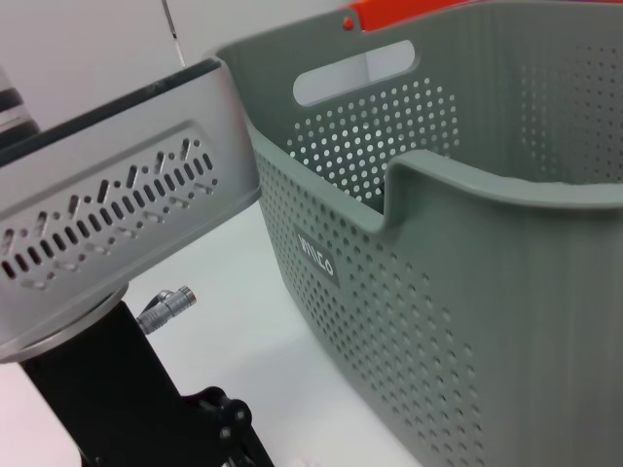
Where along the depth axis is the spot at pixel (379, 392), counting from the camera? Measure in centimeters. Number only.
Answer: 31.7
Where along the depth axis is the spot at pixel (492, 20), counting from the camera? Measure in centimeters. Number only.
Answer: 47.6
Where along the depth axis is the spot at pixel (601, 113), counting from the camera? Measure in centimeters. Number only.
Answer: 42.6
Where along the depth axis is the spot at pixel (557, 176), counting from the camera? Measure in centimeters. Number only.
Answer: 48.7
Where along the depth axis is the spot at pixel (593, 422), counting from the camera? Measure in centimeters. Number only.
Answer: 19.2
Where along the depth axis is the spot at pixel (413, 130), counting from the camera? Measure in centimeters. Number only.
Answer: 51.4
